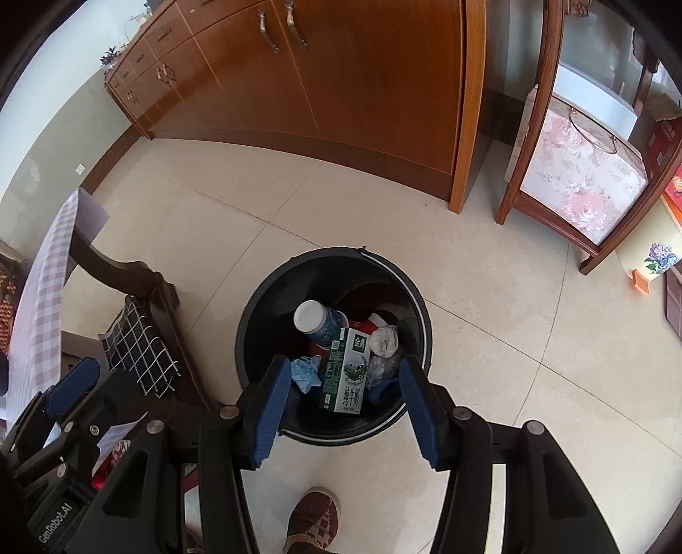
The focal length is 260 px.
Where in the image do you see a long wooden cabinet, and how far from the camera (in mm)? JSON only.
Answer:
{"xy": [341, 73], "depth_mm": 404}

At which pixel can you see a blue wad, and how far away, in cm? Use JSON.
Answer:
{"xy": [305, 373], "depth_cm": 41.9}

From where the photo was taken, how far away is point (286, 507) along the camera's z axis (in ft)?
1.36

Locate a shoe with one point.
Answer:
(311, 520)

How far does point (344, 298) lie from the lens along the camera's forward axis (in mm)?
446

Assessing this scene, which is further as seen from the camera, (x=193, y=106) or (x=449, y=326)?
(x=193, y=106)

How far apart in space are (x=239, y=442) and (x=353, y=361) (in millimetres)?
327

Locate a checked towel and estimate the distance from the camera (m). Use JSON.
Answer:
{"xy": [143, 354], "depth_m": 0.485}

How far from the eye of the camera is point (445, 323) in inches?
19.94

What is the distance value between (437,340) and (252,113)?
86.1 centimetres

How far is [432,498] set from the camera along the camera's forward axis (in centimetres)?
37.8

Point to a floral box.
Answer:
(584,175)

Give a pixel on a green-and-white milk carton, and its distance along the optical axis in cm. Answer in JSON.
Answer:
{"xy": [346, 375], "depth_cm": 37.0}

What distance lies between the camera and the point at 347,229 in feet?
2.09

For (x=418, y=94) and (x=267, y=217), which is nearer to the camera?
(x=418, y=94)

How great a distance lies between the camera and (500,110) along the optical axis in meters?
0.57

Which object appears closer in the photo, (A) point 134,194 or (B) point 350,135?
(B) point 350,135

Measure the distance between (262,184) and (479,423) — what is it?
0.87 metres

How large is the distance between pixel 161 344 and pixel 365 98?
2.341 ft

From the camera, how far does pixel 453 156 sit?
1.520 ft

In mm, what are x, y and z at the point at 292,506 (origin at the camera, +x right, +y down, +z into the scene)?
(-111, 455, 416)

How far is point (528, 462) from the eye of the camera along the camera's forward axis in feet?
0.16

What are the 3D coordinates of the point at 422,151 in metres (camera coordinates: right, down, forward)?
(0.175, -0.317, 0.503)
